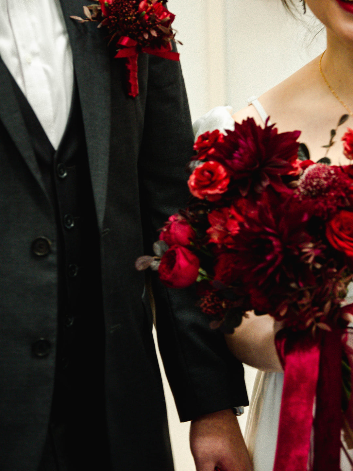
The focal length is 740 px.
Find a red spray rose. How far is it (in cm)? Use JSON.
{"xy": [178, 267], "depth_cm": 98.5}
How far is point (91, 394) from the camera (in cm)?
113.5
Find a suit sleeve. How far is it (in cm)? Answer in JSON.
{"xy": [178, 307], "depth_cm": 121.1}
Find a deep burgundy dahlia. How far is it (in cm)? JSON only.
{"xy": [274, 248], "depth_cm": 89.2}
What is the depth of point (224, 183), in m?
0.956
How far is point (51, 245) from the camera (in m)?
1.035
